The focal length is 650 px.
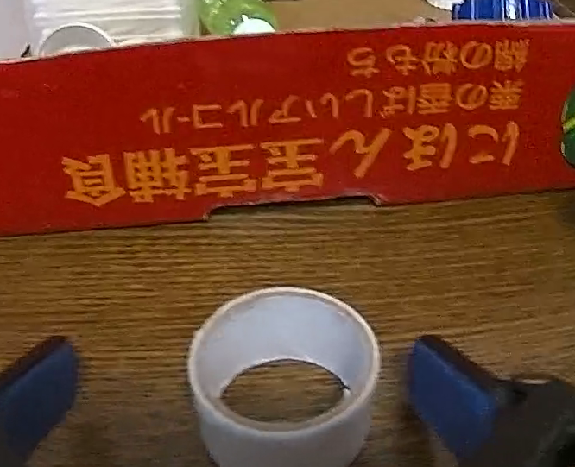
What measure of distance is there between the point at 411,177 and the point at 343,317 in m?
0.079

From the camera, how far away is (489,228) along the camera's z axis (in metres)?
0.219

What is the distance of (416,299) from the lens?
7.68 inches

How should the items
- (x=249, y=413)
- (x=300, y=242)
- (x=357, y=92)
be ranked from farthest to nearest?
1. (x=300, y=242)
2. (x=357, y=92)
3. (x=249, y=413)

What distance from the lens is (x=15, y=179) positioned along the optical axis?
0.203 meters

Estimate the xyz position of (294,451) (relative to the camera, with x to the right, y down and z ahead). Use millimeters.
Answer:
(2, 48, 136)

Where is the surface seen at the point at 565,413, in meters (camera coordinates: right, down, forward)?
(0.042, 0.028, 0.089)

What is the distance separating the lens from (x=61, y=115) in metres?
0.187

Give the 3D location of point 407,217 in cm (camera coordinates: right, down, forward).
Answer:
(4.2, -0.5, 22.5)

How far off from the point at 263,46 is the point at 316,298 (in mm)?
73

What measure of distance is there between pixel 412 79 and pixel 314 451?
11.5cm

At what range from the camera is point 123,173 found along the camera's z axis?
0.675ft

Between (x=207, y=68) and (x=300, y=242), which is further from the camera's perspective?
(x=300, y=242)

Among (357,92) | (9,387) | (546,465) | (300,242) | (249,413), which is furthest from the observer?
(300,242)

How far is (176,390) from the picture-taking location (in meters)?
0.172

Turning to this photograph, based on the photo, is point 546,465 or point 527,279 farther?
point 527,279

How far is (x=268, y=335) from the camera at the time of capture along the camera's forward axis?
17.0 cm

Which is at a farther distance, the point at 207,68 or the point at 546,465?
the point at 207,68

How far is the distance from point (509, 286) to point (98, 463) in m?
0.134

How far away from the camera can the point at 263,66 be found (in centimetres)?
18.4

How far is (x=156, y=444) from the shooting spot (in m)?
0.158

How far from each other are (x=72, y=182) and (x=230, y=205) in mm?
55

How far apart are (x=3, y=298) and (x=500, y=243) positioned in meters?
0.168
